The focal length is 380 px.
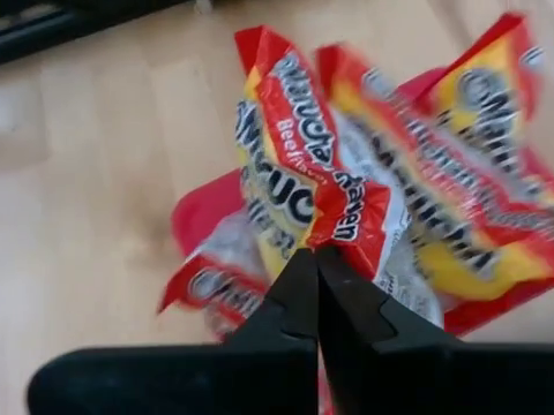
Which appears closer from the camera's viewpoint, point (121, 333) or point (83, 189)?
point (121, 333)

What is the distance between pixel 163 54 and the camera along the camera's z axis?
0.29 m

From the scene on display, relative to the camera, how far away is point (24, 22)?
0.31 m

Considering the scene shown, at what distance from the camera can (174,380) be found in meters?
0.04

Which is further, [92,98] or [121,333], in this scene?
[92,98]

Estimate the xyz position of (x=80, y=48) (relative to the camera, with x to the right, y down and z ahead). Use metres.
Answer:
(-0.157, -0.127, 0.304)

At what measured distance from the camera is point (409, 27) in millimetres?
271

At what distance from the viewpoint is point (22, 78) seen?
0.30 meters

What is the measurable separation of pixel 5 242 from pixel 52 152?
2.85 inches

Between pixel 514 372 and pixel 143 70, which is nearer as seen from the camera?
pixel 514 372

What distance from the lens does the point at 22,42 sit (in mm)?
308

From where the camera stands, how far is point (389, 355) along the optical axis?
0.184ft

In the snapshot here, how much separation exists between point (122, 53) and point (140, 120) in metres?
0.06

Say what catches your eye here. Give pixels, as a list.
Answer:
- red packet (343, 219)

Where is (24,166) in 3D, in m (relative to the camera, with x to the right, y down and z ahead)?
(-0.188, -0.031, 0.285)

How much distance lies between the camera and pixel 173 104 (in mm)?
281

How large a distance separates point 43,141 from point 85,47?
0.08 metres

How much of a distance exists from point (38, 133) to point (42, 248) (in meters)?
0.09
